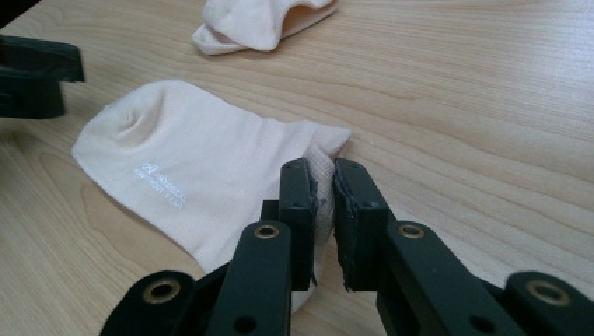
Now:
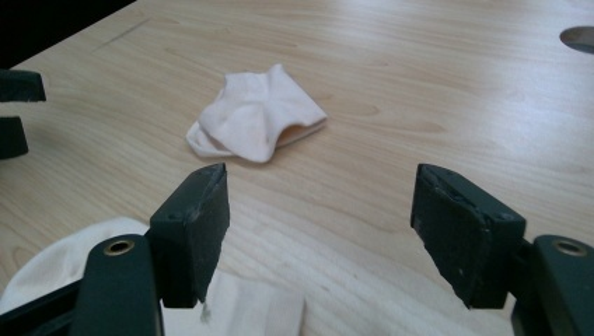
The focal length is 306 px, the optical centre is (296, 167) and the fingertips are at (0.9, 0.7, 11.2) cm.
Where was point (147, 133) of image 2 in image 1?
[156, 44]
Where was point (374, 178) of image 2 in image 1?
[393, 51]
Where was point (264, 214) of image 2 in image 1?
[272, 98]
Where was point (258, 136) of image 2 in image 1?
[265, 25]
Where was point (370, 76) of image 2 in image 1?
out of view
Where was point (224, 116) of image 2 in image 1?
[228, 7]
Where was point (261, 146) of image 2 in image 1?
[267, 34]
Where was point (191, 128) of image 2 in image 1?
[197, 30]
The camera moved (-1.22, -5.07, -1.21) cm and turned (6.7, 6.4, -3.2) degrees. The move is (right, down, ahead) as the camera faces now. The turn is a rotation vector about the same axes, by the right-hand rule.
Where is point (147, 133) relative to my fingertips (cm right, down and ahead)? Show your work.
Match in image 1: (156, 44)
Lens distortion: small
With the camera's turn undone = (156, 44) rotated by (-6.7, -6.4, 3.2) degrees = (126, 70)
Disparity in y = 70 - 133 = -63 px
Pixels from centre = 70 - 167 = -97 px
Depth = (focal length · move down - pixels from centre · move ahead) / disparity = (306 · (-5.07) - (-97) · (-1.21)) / (-63) = (-1551.42 - 117.37) / (-63) = -1668.79 / (-63) = 26.5 cm
Right of the camera = (x - centre x) · depth / focal length = (147 - 296) · 26.5 / 306 = -12.9 cm
Down from the camera = (y - centre y) · depth / focal length = (133 - 167) · 26.5 / 306 = -2.9 cm
From the fingertips = (right, down, depth) - fingertips = (-12.9, -2.9, 26.5) - (0.9, 0.7, 11.2) = (-13.8, -3.6, 15.3) cm
Between the fingers? no
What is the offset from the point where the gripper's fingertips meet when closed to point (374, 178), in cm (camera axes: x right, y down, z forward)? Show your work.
Match in image 1: (393, 51)
Lens distortion: small
With the camera's turn undone = (393, 51) rotated by (-6.7, -6.4, 3.2) degrees = (359, 97)
Disparity in y = 97 - 178 = -81 px
Pixels from centre = 97 - 167 = -70 px
Depth = (focal length · move down - pixels from centre · move ahead) / disparity = (306 · (-5.07) - (-70) · (-1.21)) / (-81) = (-1551.42 - 84.7) / (-81) = -1636.12 / (-81) = 20.2 cm
Right of the camera = (x - centre x) · depth / focal length = (374 - 296) · 20.2 / 306 = 5.1 cm
Down from the camera = (y - centre y) · depth / focal length = (178 - 167) · 20.2 / 306 = 0.7 cm
From the fingertips = (right, down, depth) - fingertips = (5.1, 0.7, 20.2) - (0.9, 0.7, 11.2) = (4.2, 0.0, 9.0) cm
Between the fingers? no
